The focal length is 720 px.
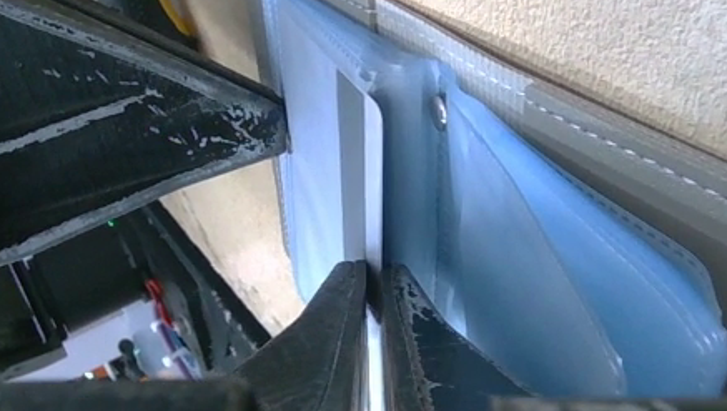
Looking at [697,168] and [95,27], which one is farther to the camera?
[95,27]

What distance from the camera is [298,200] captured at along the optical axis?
19.5 centimetres

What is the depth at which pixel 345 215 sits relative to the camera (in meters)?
0.161

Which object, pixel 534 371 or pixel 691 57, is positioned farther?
pixel 534 371

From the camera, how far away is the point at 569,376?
115 mm

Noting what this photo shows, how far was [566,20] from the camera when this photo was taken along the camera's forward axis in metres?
0.101

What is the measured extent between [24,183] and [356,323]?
0.097m

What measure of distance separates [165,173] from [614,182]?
0.109 m

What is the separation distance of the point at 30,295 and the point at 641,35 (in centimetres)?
42.7

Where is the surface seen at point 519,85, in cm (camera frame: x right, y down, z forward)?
(2.5, -1.9, 11.4)

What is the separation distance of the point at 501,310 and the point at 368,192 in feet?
0.117

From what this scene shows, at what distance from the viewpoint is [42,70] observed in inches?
6.18

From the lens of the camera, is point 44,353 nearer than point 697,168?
No

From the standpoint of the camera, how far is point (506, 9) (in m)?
0.110

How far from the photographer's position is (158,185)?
0.566ft

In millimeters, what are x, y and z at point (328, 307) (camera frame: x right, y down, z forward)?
(-5, 15, 111)

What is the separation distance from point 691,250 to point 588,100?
0.025 m

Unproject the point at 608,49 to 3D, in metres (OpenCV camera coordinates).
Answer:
(0.034, -0.021, 0.097)

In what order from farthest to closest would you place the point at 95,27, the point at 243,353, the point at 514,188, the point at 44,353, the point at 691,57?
the point at 44,353, the point at 243,353, the point at 95,27, the point at 514,188, the point at 691,57

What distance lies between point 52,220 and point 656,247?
0.130 meters

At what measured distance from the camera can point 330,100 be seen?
0.151 m

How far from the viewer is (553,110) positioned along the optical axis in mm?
110

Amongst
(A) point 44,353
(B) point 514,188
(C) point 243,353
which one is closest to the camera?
(B) point 514,188
